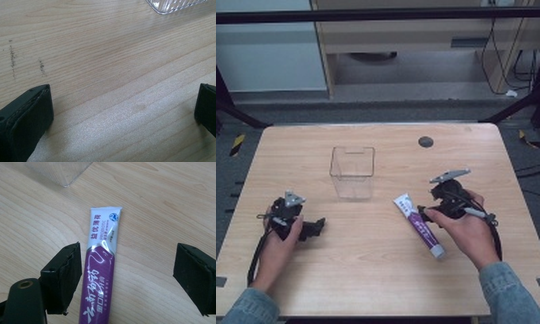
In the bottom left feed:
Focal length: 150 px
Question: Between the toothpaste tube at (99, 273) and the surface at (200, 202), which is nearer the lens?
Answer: toothpaste tube at (99, 273)

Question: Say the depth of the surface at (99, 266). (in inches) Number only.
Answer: 6.7

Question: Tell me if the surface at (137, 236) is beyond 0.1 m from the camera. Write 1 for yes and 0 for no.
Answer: 1

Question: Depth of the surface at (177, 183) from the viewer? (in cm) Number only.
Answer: 23.1

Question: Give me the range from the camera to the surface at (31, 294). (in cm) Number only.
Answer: 6.0

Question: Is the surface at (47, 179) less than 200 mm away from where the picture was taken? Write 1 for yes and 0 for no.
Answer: 0

